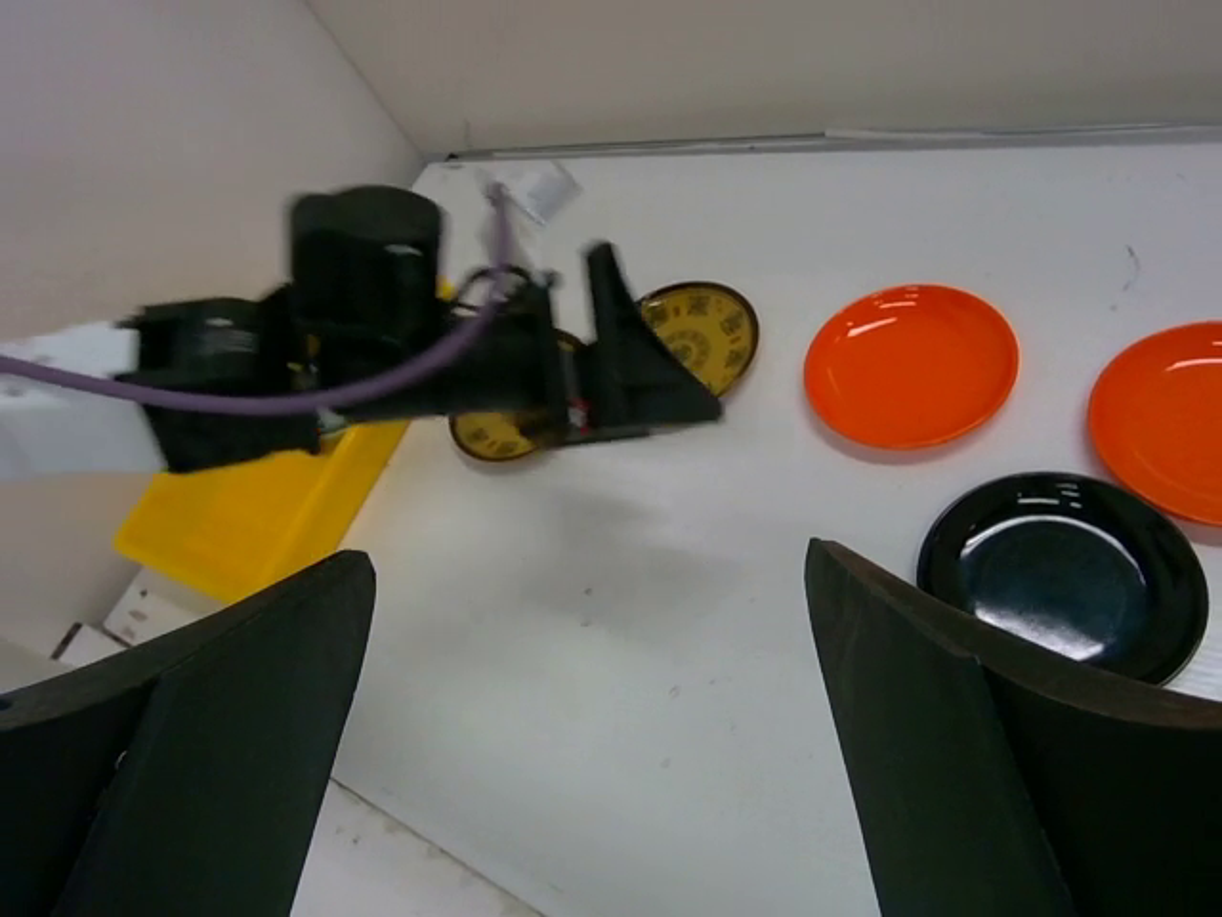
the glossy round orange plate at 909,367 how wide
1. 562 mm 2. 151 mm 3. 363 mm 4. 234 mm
2.

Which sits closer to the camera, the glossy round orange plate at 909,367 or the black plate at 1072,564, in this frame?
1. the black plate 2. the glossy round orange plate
1.

